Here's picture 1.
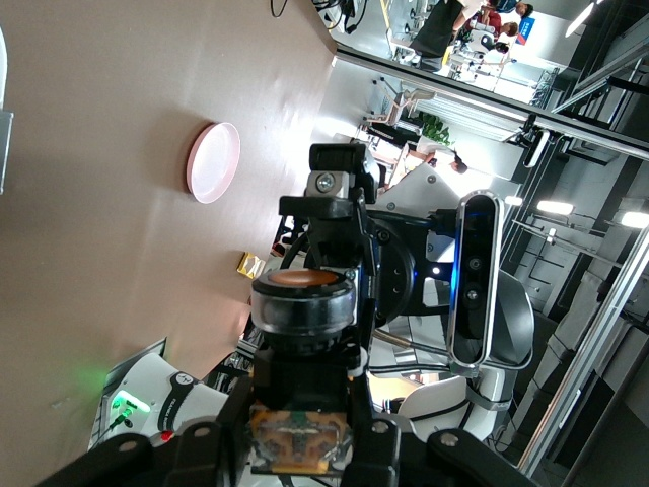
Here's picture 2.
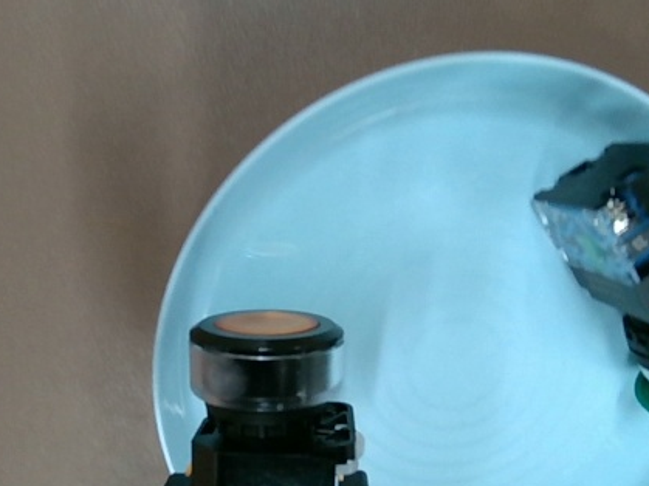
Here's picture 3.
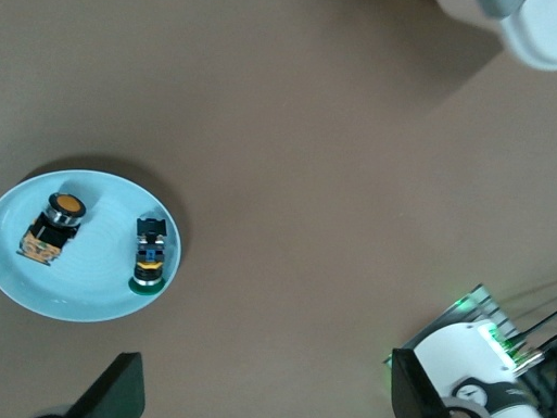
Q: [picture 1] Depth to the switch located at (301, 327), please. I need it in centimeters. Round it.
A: Approximately 14 cm
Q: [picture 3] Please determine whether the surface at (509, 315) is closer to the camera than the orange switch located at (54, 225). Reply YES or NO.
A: NO
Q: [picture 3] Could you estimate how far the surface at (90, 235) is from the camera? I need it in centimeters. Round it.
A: Approximately 45 cm
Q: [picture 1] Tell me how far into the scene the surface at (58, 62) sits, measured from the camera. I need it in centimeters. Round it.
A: Approximately 46 cm
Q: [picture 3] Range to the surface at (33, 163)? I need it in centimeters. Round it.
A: Approximately 41 cm
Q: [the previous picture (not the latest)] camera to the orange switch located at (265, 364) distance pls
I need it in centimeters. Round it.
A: Approximately 12 cm
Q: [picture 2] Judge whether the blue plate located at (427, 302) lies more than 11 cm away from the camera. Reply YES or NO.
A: YES
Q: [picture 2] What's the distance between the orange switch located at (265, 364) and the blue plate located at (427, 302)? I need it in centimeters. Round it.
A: Approximately 8 cm
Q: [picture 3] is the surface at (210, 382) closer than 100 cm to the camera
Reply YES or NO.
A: YES
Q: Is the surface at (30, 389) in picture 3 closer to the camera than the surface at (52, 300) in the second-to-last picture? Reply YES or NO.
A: NO
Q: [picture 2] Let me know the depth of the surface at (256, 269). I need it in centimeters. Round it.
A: Approximately 18 cm
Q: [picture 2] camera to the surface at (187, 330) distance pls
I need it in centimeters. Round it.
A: Approximately 18 cm
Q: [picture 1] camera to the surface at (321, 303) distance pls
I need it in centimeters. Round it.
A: Approximately 14 cm
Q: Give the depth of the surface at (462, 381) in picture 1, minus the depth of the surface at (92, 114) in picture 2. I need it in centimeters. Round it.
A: 37 cm
